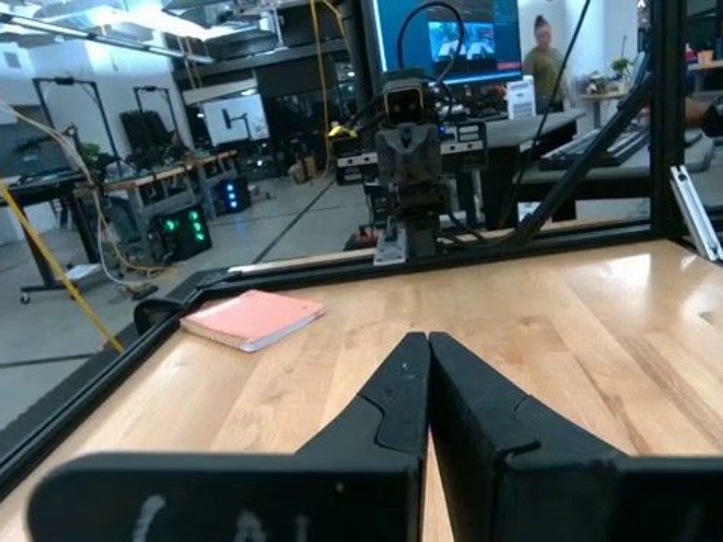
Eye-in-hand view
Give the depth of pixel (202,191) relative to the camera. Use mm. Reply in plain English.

Roughly 5146 mm.

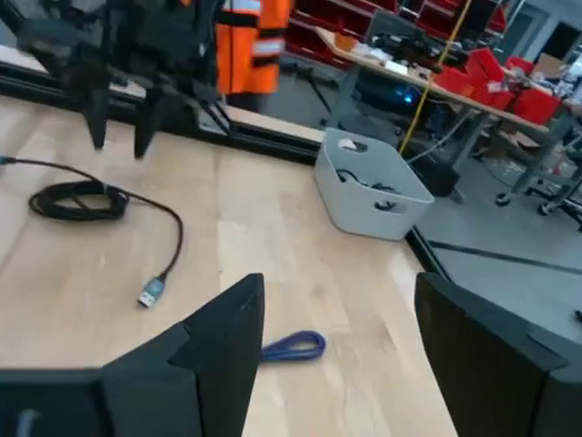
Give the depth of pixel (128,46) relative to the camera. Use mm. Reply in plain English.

Roughly 360 mm.

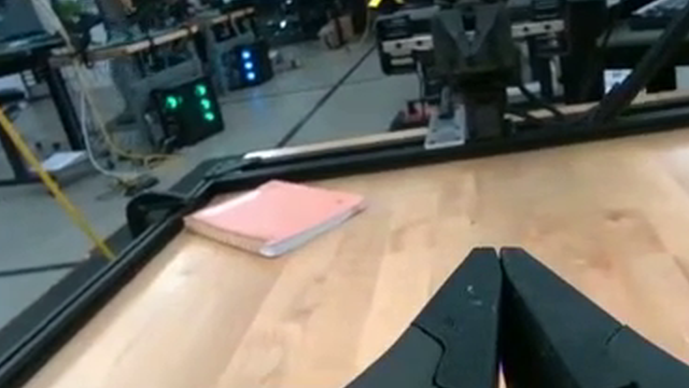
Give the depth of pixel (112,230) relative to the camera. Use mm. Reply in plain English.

Roughly 3374 mm.

